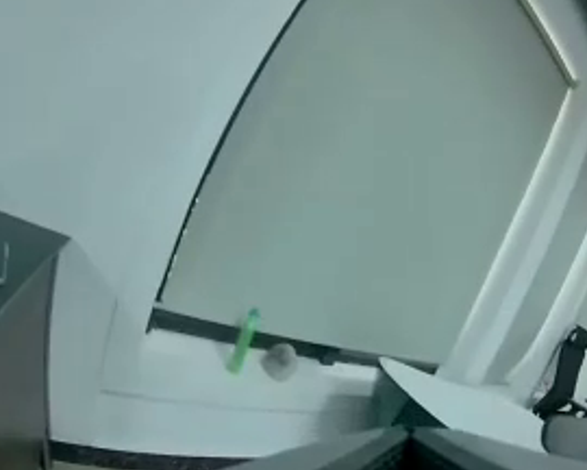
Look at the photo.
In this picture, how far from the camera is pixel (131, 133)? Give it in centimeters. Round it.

approximately 83 cm

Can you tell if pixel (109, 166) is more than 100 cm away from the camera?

no

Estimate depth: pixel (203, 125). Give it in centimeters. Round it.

approximately 88 cm

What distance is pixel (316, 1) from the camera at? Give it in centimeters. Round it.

approximately 104 cm

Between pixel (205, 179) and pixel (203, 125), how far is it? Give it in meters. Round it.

approximately 0.24 m

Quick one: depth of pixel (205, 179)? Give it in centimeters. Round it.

approximately 109 cm

